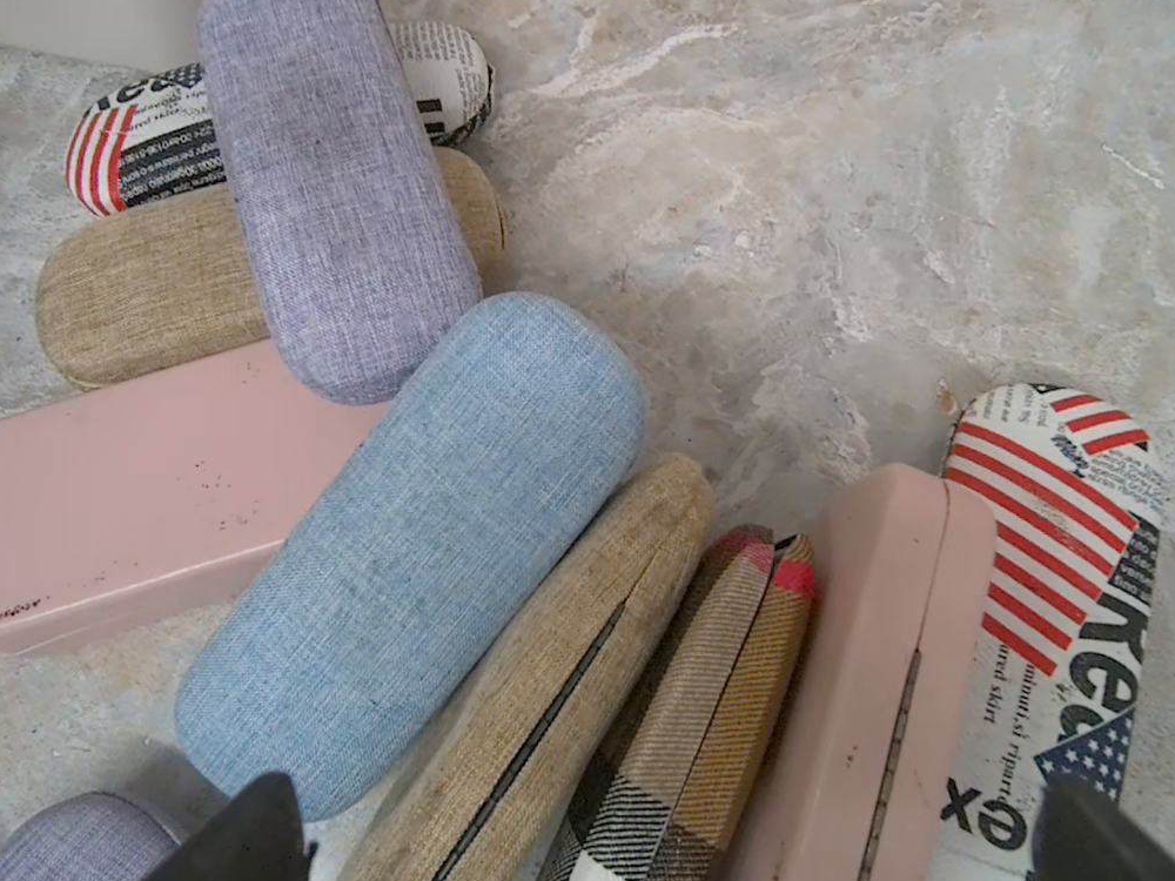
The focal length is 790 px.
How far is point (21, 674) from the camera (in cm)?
26.0
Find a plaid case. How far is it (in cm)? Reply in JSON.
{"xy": [664, 787], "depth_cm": 18.4}
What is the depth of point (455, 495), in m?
0.208
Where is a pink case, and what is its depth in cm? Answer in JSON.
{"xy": [123, 503], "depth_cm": 24.8}
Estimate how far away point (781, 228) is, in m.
0.311
